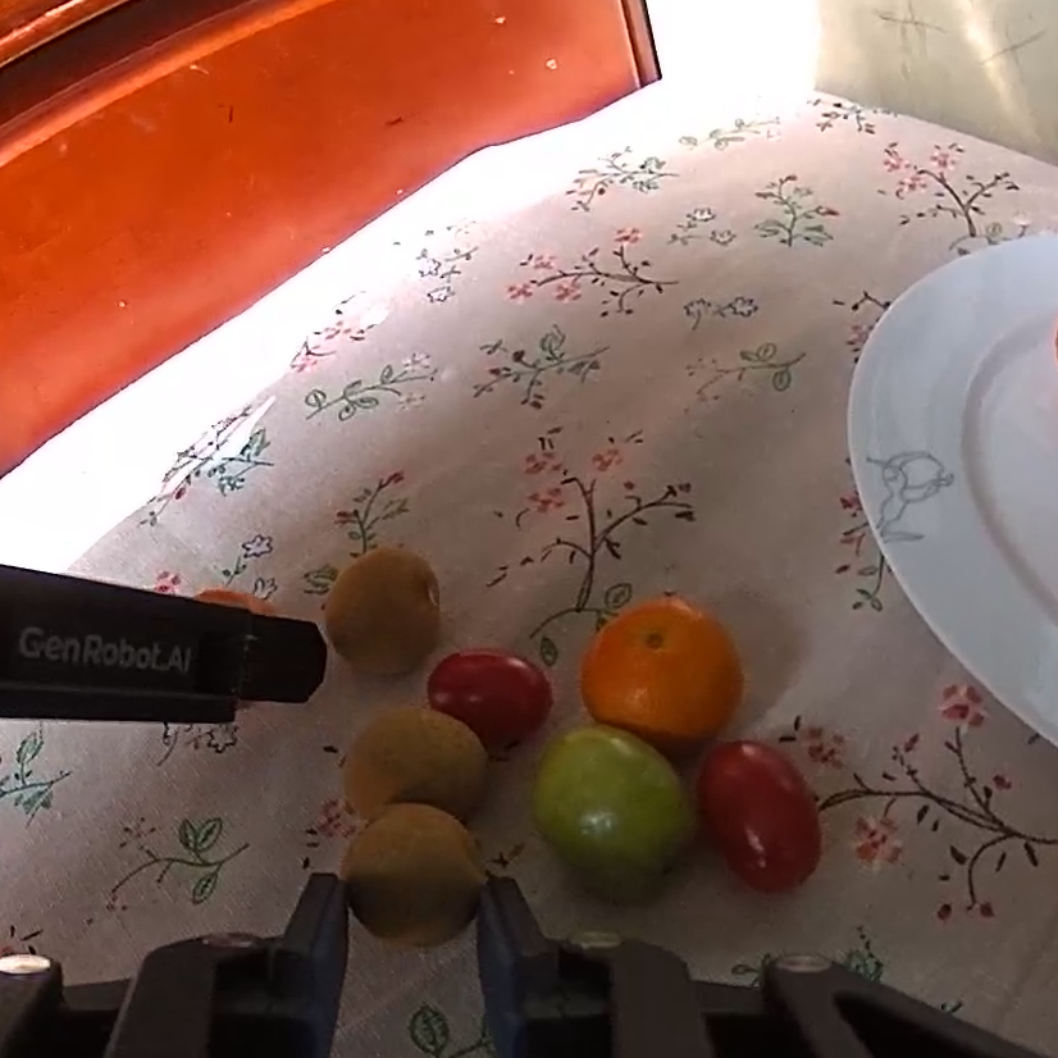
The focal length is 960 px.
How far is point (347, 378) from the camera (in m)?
0.317
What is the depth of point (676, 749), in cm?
18.2
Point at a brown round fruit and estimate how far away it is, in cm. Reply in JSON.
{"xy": [416, 871], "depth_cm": 13.9}
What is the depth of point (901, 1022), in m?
0.073
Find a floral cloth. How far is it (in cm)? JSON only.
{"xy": [676, 429], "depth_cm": 24.5}
